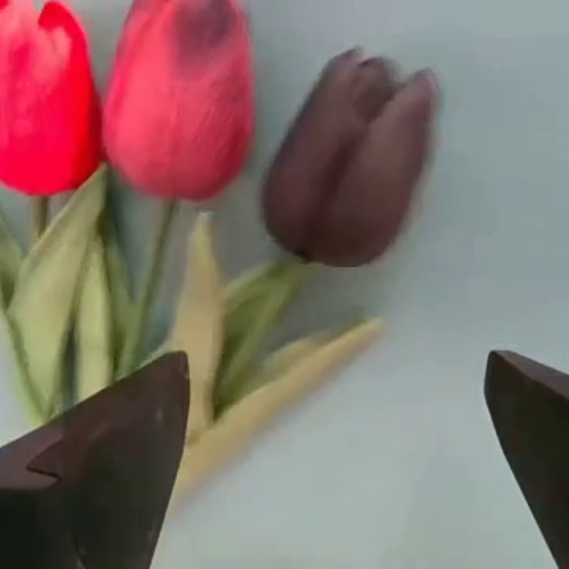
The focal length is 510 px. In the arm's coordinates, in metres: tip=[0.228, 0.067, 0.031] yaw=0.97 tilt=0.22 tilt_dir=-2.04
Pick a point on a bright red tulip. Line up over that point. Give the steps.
Bright red tulip: pixel (180, 87)
Where the gripper would land: (365, 310)
Offset right in the image ≈ -0.035 m
Offset up in the image ≈ 0.056 m
Image right, in the arm's axes = (cos(yaw), sin(yaw)) = (cos(0.97), sin(0.97)) = (0.565, 0.825)
Image up, in the arm's axes = (-sin(yaw), cos(yaw)) = (-0.825, 0.565)
Move = offset right × image right + offset up × image up = -0.035 × (0.565, 0.825) + 0.056 × (-0.825, 0.565) = (-0.066, 0.003) m
Target = tip + move = (0.228, 0.067) + (-0.066, 0.003) = (0.162, 0.070) m
Length of the move = √((-0.066)² + 0.003²) = 0.066 m
Lined up before moving (within 0.02 m)? 0.066 ≥ 0.02, so no
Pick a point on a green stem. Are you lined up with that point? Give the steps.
Green stem: pixel (138, 316)
Where the gripper would land: (365, 310)
Offset right in the image ≈ -0.063 m
Offset up in the image ≈ -0.006 m
Image right, in the arm's axes = (cos(yaw), sin(yaw)) = (cos(0.97), sin(0.97)) = (0.565, 0.825)
Image up, in the arm's axes = (-sin(yaw), cos(yaw)) = (-0.825, 0.565)
Move = offset right × image right + offset up × image up = -0.063 × (0.565, 0.825) + (-0.006) × (-0.825, 0.565) = (-0.031, -0.055) m
Target = tip + move = (0.228, 0.067) + (-0.031, -0.055) = (0.197, 0.012) m
Length of the move = √((-0.031)² + (-0.055)²) = 0.063 m
Lined up (within 0.02 m)? 0.063 ≥ 0.02, so no
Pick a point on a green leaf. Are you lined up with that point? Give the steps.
Green leaf: pixel (0, 255)
Where the gripper would land: (365, 310)
Offset right in the image ≈ -0.104 m
Offset up in the image ≈ 0.011 m
Image right, in the arm's axes = (cos(yaw), sin(yaw)) = (cos(0.97), sin(0.97)) = (0.565, 0.825)
Image up, in the arm's axes = (-sin(yaw), cos(yaw)) = (-0.825, 0.565)
Move = offset right × image right + offset up × image up = -0.104 × (0.565, 0.825) + 0.011 × (-0.825, 0.565) = (-0.068, -0.080) m
Target = tip + move = (0.228, 0.067) + (-0.068, -0.080) = (0.160, -0.013) m
Length of the move = √((-0.068)² + (-0.080)²) = 0.105 m
Lined up (within 0.02 m)? 0.105 ≥ 0.02, so no
